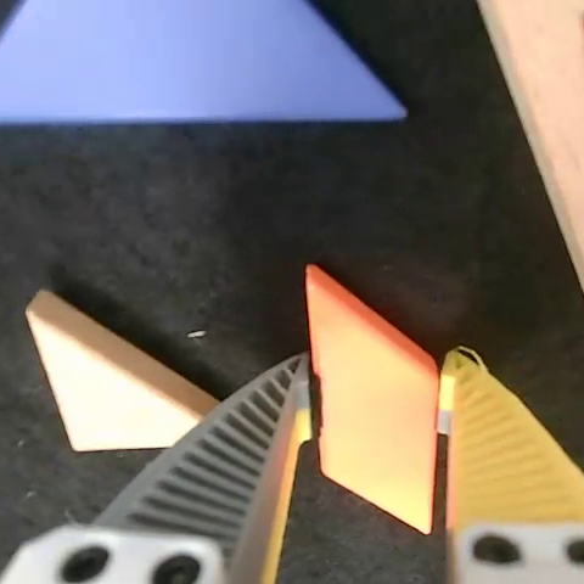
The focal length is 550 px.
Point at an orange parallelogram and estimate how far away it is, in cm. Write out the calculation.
Location: (372, 432)
Endpoints: (319, 403), (438, 393)
Size in the image = √((438 - 319)² + (403 - 393)²) = 119 px
Physical size ≈ 2.4 cm
Depth = focal length × physical size / size in the image = 550 × 2.4 / 119 = 11.1 cm
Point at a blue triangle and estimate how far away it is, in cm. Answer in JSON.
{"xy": [186, 62], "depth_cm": 7.7}
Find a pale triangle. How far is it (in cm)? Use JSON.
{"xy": [95, 389], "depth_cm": 10.5}
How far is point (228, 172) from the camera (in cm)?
9.2
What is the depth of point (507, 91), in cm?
8.8
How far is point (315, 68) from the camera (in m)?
0.079
